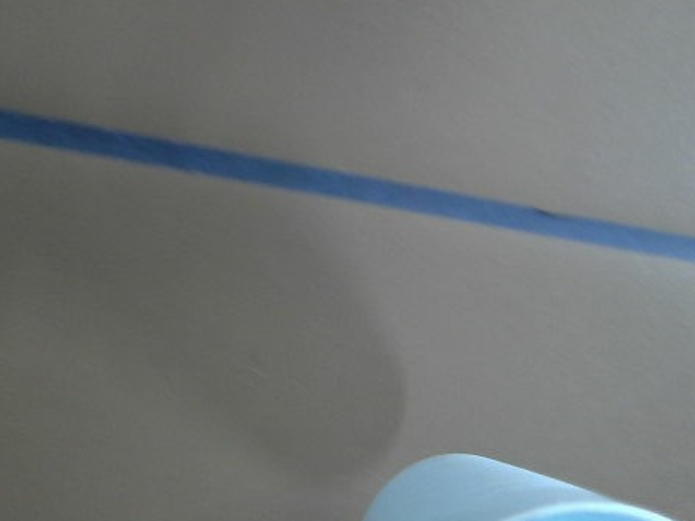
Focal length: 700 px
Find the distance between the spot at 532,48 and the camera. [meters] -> ~0.266 m
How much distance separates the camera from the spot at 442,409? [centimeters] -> ~26.0 cm
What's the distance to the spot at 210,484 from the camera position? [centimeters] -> ~24.1 cm
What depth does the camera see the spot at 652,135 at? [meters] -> ~0.278 m
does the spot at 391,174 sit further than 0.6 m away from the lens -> nope
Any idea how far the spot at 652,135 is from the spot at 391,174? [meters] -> ~0.108 m
